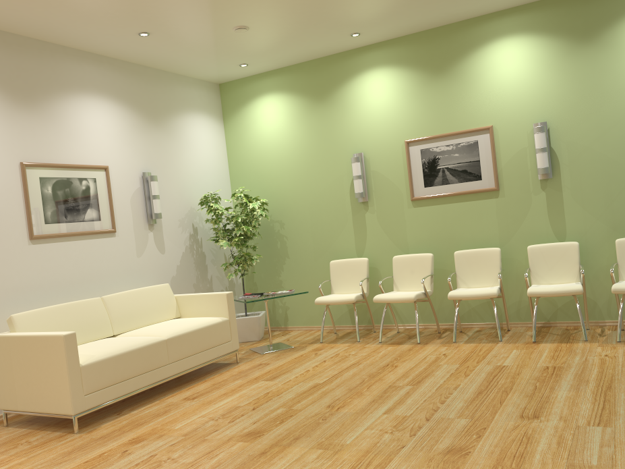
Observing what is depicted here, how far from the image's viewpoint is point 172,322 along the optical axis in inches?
234

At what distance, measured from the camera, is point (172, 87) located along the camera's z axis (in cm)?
725

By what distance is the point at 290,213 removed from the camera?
302 inches

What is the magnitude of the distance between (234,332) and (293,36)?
3182 mm

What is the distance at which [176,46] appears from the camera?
248 inches

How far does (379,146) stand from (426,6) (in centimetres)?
169

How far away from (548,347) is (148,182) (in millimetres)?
4434

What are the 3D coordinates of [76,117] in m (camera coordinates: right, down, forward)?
(-2.34, -1.16, 5.97)

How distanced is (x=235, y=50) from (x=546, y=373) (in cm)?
459

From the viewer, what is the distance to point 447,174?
665 cm

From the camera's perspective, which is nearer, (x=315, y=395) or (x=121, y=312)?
(x=315, y=395)

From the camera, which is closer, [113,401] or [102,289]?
[113,401]

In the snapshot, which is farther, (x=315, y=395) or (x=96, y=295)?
(x=96, y=295)

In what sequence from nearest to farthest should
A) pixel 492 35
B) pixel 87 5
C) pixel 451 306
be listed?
pixel 87 5 → pixel 492 35 → pixel 451 306

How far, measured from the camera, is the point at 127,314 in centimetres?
579

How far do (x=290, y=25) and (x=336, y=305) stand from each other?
11.0ft

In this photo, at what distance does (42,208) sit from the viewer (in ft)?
18.2

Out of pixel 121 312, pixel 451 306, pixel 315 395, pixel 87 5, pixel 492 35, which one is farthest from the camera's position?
pixel 451 306

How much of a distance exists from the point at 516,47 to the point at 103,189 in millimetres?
4526

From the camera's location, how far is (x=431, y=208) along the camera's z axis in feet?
22.2

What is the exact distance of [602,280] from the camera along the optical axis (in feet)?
19.6

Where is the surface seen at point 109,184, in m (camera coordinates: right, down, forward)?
(-2.10, -0.52, 6.23)

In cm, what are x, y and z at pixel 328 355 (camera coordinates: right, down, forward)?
(16, 123, 604)
